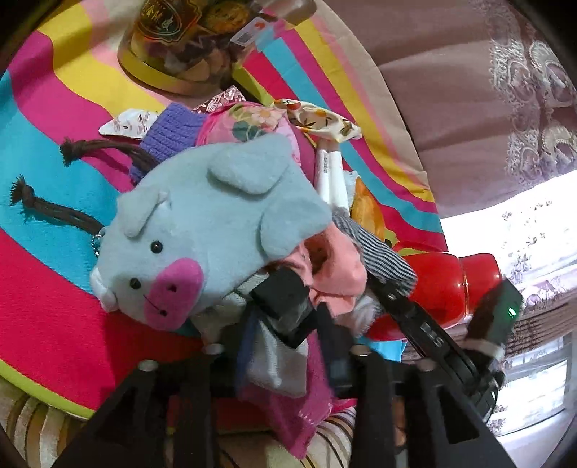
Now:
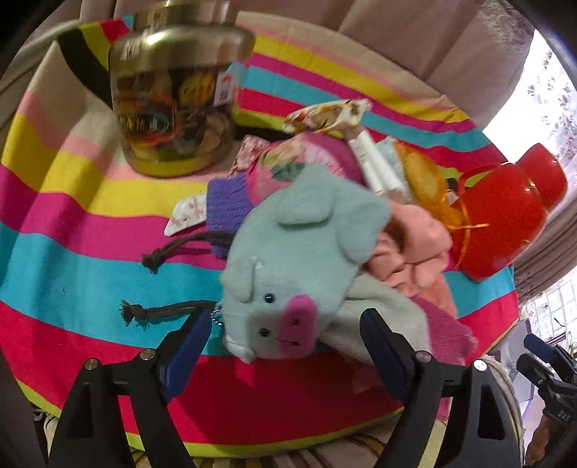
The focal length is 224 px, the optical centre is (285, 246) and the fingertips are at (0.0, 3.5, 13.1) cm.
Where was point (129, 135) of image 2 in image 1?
[139, 24]
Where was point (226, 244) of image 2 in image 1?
[146, 170]
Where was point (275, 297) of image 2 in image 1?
[164, 249]
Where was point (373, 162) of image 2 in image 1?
[332, 177]
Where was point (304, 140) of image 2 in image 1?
[283, 118]
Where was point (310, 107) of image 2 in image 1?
[308, 103]
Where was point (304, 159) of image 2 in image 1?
[272, 131]
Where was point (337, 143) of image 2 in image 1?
[308, 146]
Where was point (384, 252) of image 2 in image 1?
[297, 266]
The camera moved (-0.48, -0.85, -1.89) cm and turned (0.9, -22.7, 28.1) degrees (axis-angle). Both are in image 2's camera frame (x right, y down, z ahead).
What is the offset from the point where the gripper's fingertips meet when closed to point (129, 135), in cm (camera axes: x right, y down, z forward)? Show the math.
Same point in image 1: (139, 24)
Lens distortion: too large to triangulate
Depth by eye ≈ 14.4 cm
Right of the camera ≈ -13.9 cm
Down from the camera ≈ -9.9 cm
From the fingertips = (right, down, depth) − fingertips = (-13.9, -9.9, 14.4) − (0.0, 3.5, 13.1) = (-13.9, -13.4, 1.3) cm
Between the fingers? no
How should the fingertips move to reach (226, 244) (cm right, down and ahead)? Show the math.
Same point in image 1: (146, 170)
Lens distortion: significant, but it mostly cancels in the depth
Without the rotation = (146, 170) rotated by (-0.9, 22.7, -28.1) degrees = (232, 229)
Shift in y = 229 − 244 = -15 px
Pixels from centre = 229 − 246 = -17 px
Depth = (focal length × move down − pixels from centre × move ahead) / shift = (224 × (-0.85) − (-17) × (-1.89)) / (-15) = (-190.4 − 32.13) / (-15) = -222.53 / (-15) = 14.8 cm
Right of the camera = (x − centre x) × depth / focal length = (226 − 285) × 14.8 / 224 = -3.9 cm
Down from the camera = (y − centre y) × depth / focal length = (244 − 246) × 14.8 / 224 = -0.1 cm
From the fingertips = (right, down, depth) − fingertips = (-3.9, -0.1, 14.8) − (0.0, 3.5, 13.1) = (-3.9, -3.6, 1.7) cm
Between the fingers? no
